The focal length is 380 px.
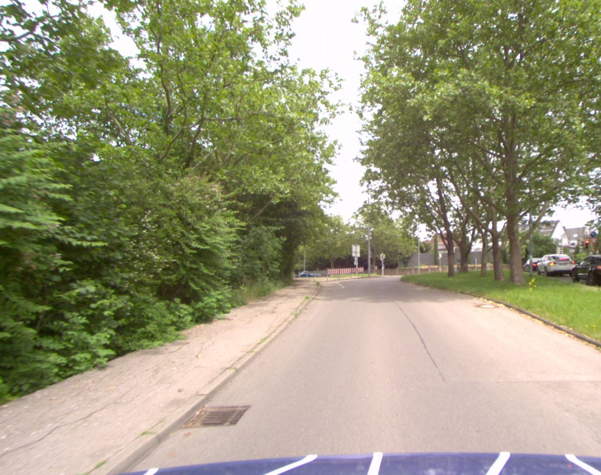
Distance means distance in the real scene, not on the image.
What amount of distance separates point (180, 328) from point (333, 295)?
1146cm

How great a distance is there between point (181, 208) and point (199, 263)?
1.81m

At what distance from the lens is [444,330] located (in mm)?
7672

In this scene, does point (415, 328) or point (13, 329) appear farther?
point (415, 328)

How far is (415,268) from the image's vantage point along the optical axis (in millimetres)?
73534

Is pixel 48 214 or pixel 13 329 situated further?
pixel 48 214

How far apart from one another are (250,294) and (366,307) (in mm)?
4743

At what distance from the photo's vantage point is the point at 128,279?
7365 mm

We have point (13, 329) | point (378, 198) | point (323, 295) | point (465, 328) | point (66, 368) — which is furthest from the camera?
point (378, 198)

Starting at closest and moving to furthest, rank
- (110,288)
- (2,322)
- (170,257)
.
(2,322) < (110,288) < (170,257)

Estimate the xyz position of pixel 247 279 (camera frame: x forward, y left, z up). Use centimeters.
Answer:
(1577, 194, -171)

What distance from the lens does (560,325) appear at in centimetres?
696

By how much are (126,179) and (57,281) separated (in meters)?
3.86

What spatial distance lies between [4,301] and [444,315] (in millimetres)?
8789

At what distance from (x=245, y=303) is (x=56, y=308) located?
27.5 ft

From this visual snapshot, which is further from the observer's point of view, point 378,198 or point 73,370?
point 378,198

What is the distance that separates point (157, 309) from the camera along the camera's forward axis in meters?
8.12

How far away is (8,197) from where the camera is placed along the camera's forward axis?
4155mm

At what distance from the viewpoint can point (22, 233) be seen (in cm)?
469

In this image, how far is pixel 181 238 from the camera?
332 inches

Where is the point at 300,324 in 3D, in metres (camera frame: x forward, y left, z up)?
(10.06, -0.07, -2.33)

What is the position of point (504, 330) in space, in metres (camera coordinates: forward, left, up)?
(7.27, -4.42, -2.00)

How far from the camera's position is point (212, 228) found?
933cm
